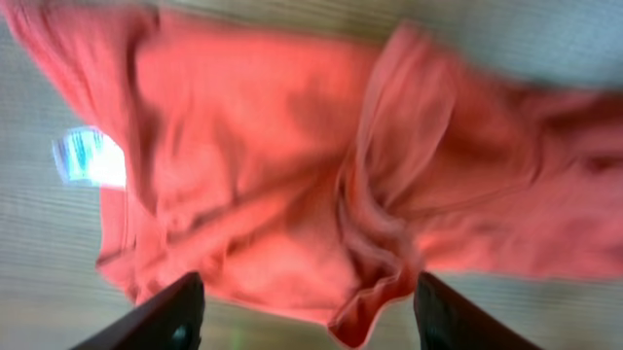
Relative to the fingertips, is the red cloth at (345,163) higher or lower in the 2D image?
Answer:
Higher.
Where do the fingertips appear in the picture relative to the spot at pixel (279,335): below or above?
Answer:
Above.
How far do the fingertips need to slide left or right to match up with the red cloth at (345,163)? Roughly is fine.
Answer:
Right: 0.02 metres.
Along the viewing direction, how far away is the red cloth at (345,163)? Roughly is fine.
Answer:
0.17 metres.
